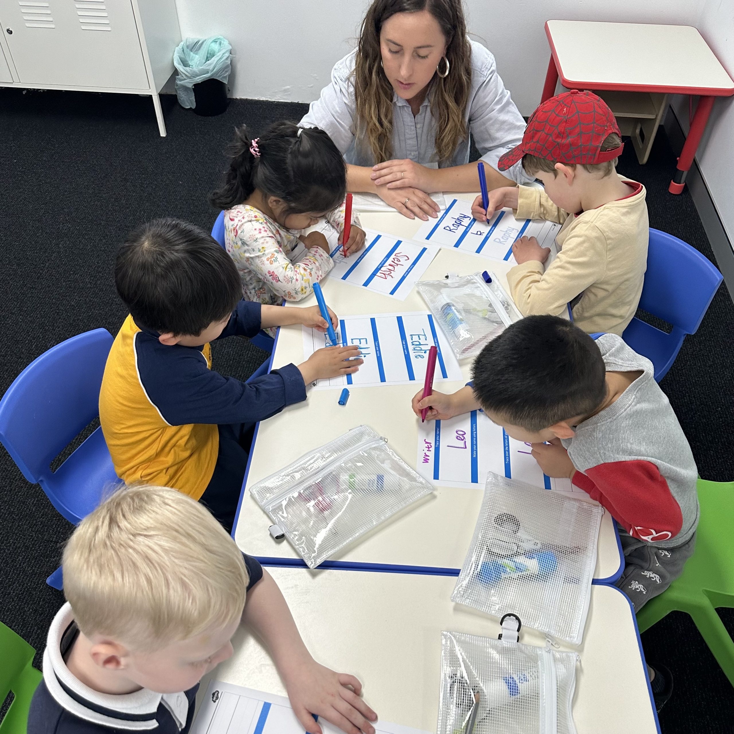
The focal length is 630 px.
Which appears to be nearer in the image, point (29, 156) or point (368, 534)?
point (368, 534)

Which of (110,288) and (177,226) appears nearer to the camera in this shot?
(177,226)

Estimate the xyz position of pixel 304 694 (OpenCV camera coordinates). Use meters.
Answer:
(-0.08, 0.44, 0.85)

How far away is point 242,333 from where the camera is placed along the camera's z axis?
5.02 ft

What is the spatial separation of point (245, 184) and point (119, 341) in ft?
1.81

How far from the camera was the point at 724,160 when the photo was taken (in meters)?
2.89

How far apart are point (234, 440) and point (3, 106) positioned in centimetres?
326

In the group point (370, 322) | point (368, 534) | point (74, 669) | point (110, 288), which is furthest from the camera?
point (110, 288)

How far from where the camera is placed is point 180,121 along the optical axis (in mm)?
3592

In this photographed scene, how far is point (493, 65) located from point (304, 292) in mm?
979

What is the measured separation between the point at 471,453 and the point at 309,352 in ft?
1.36

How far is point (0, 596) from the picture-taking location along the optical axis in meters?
1.71

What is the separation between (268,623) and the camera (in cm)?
90

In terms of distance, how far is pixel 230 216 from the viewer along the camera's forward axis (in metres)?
1.54

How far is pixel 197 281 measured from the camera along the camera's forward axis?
3.78 feet

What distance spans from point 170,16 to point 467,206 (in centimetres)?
253

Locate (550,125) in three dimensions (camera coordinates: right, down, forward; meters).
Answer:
(0.41, -0.54, 1.41)

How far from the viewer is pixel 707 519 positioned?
4.49ft

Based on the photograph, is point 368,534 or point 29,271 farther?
point 29,271

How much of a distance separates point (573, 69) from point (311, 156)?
2.00 m

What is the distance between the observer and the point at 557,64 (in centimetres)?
294

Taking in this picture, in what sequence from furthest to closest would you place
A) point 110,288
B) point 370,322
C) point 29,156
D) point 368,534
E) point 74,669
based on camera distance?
point 29,156, point 110,288, point 370,322, point 368,534, point 74,669

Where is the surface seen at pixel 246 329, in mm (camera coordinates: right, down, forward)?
(-288, -90, 1501)
